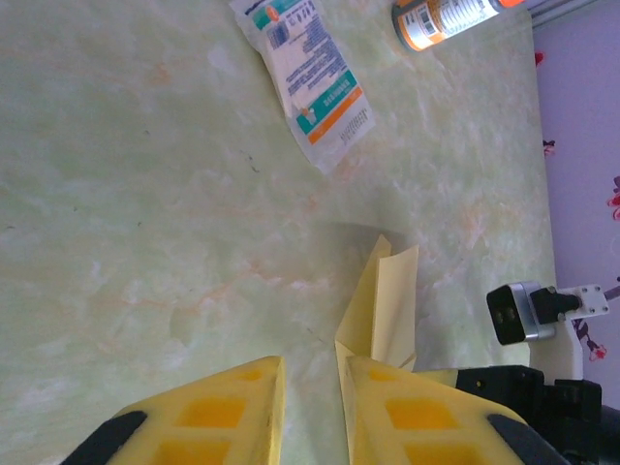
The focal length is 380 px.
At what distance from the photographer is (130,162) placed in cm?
18.8

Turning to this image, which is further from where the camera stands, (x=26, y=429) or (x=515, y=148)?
(x=515, y=148)

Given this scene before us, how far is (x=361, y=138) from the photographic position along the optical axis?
0.315m

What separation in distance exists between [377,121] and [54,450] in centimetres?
30.5

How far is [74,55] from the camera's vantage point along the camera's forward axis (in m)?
0.175

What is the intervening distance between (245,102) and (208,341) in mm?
146

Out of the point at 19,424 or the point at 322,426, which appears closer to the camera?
the point at 19,424

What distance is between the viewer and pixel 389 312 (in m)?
0.303

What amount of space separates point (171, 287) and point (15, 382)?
0.072m

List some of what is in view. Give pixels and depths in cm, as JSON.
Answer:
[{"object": "folded sheet", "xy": [392, 300], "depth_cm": 30.5}]

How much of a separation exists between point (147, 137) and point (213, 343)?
115 millimetres

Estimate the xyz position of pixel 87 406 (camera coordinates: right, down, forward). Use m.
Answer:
(-0.098, 0.077, 0.166)

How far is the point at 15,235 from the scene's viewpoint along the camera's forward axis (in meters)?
0.155

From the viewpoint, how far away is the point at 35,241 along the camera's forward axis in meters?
0.159

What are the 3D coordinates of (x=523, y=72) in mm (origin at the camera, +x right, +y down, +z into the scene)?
(352, -264, 622)

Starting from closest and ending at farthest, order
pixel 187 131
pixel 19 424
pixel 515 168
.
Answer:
pixel 19 424 → pixel 187 131 → pixel 515 168

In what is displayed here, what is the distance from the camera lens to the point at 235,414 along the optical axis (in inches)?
2.71

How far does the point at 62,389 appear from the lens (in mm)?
161
